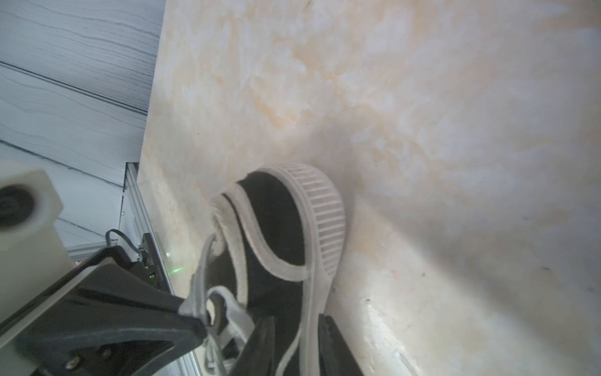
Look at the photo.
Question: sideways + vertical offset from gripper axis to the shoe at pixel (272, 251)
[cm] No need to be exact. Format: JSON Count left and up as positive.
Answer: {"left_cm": 1, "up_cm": 2}

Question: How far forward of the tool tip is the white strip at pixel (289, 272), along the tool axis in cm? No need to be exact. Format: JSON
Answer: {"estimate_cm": 2}

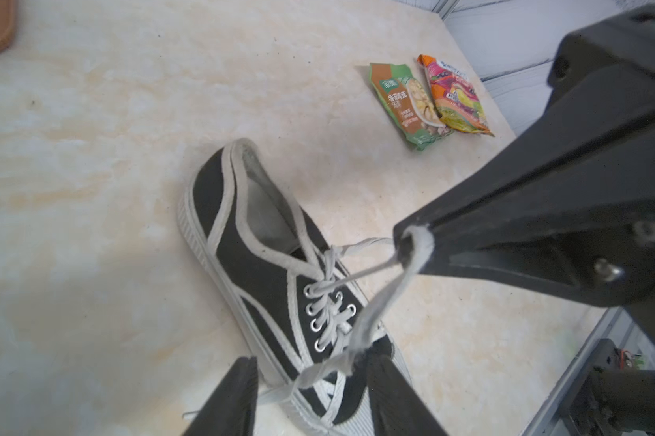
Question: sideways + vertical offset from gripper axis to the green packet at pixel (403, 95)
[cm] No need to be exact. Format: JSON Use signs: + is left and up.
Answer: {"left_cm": -15, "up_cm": 6}

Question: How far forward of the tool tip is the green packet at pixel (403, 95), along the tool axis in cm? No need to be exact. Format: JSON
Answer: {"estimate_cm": 38}

